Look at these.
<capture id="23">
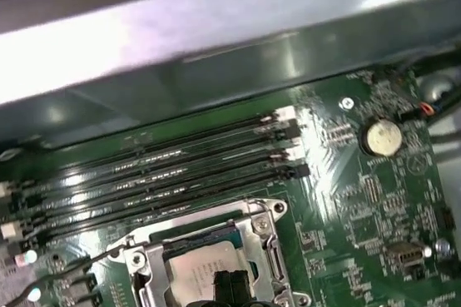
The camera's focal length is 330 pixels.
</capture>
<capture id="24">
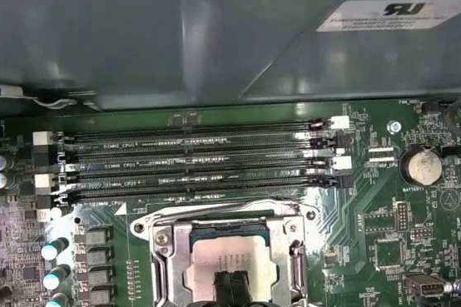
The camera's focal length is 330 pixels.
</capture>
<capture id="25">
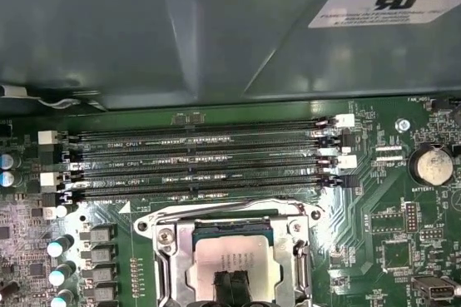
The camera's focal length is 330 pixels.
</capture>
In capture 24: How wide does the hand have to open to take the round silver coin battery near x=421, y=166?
0.8 inches
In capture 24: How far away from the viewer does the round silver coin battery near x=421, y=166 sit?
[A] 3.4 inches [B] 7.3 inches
B
